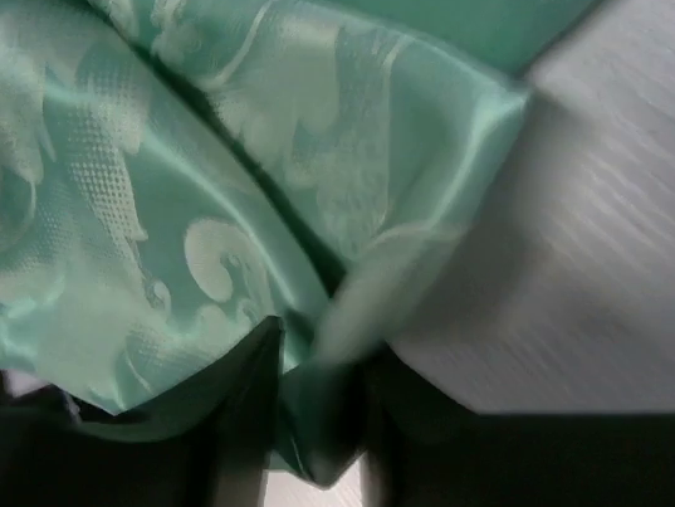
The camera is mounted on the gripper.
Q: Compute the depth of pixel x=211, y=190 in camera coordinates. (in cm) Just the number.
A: 14.6
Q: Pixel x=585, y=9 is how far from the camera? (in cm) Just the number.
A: 9.9
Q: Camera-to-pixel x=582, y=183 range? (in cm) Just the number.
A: 10.7
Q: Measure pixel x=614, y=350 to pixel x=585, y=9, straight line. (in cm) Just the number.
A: 7.4
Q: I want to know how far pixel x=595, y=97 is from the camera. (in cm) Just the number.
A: 10.1
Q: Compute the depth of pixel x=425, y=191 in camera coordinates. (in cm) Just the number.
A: 10.8
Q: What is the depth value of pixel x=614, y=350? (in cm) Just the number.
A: 11.3
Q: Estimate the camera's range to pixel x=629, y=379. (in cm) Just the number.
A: 11.2
